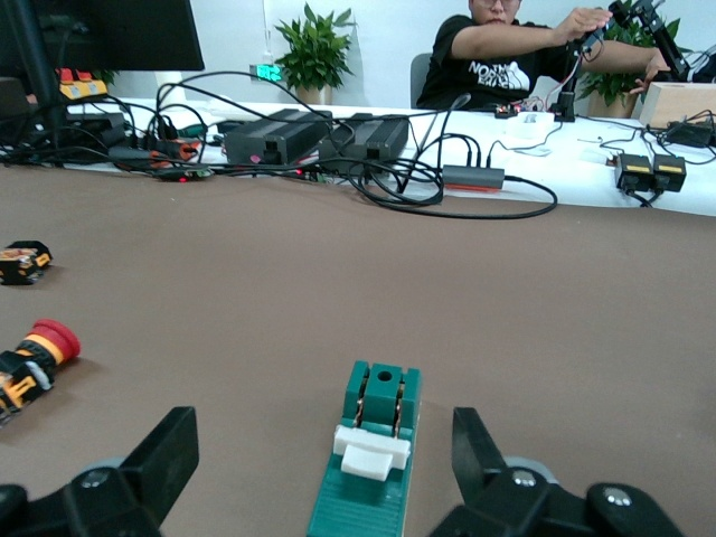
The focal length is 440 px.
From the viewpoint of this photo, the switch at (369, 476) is 20.7 centimeters away.
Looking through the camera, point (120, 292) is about 42.5 centimeters away.
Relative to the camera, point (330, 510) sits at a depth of 20.8 centimeters.
